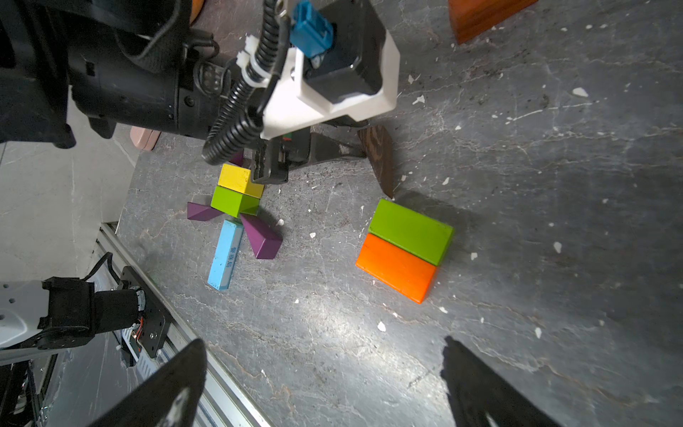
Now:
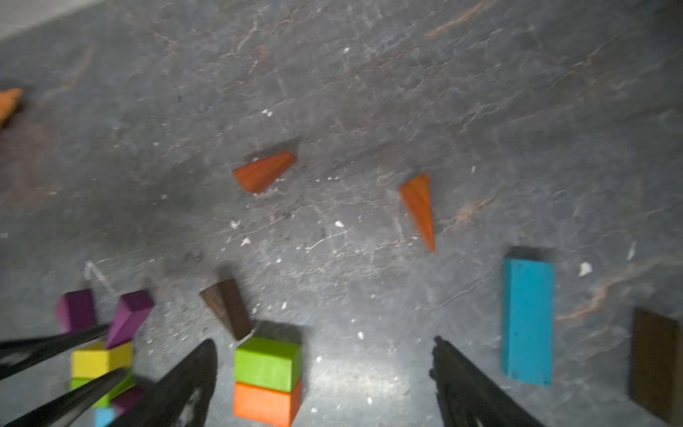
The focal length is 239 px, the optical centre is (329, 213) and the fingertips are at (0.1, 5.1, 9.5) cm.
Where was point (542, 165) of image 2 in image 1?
out of view
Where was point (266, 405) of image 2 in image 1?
[398, 267]
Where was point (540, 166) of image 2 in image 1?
out of view
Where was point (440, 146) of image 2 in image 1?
out of view
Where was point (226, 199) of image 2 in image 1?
[410, 49]
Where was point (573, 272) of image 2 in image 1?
out of view
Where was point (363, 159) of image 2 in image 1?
out of view
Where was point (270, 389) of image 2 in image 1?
[410, 254]
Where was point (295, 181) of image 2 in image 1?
[522, 30]
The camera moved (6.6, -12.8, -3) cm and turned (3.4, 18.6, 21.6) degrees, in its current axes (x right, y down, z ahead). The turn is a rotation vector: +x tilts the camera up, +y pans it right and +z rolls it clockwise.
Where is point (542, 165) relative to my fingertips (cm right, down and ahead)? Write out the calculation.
In image 1: out of view, so can't triangulate
Estimated depth ≈ 20.7 cm
Right of the camera ≈ 18.5 cm
Down from the camera ≈ -3.9 cm
Offset = (right, down, depth) - fingertips = (18.5, -3.9, 20.7) - (0.1, 5.1, 9.5) = (18.4, -9.0, 11.2) cm
Between the fingers? no
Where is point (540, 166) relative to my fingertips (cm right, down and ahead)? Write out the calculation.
In image 1: out of view, so can't triangulate
Estimated depth ≈ 20.8 cm
Right of the camera ≈ 18.5 cm
Down from the camera ≈ -3.9 cm
Offset = (right, down, depth) - fingertips = (18.5, -3.9, 20.8) - (0.1, 5.1, 9.5) = (18.4, -9.0, 11.3) cm
Between the fingers? no
